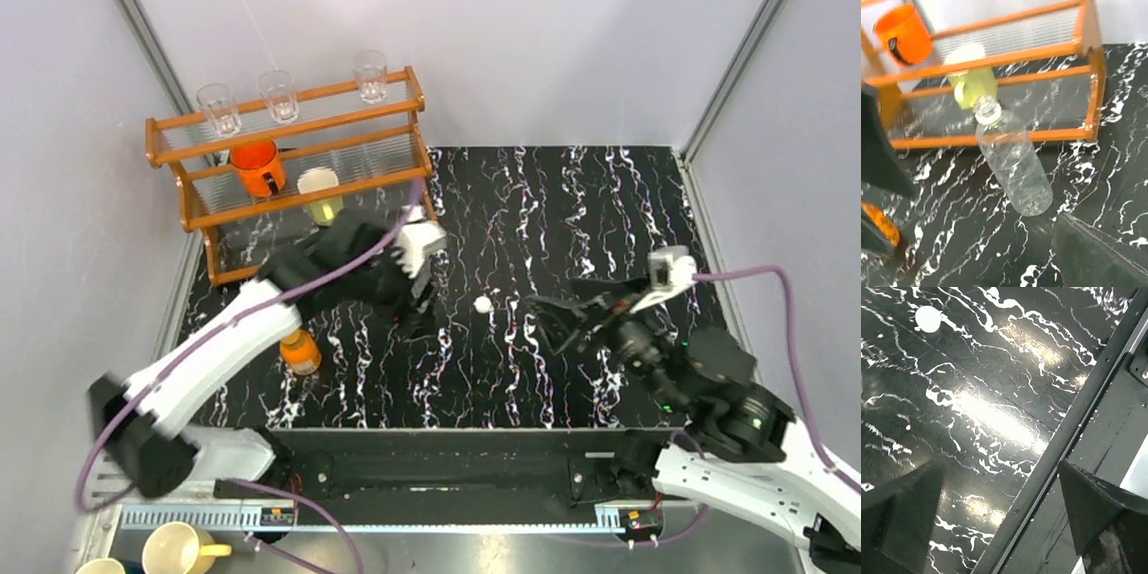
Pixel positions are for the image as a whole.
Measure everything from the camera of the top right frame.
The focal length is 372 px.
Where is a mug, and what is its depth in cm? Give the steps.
Pixel: (903, 33)
Edges: (889, 12), (920, 63)
Span in the image = √((920 − 889)² + (63 − 12)²) = 60 px
Real span ≈ 11.1 cm
Depth = focal length × real span / span in the image = 372 × 11.1 / 60 = 68.8 cm
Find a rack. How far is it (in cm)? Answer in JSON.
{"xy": [1090, 38], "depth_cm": 56.0}
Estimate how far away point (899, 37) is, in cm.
64.0
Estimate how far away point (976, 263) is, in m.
0.553
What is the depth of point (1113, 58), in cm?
71.9
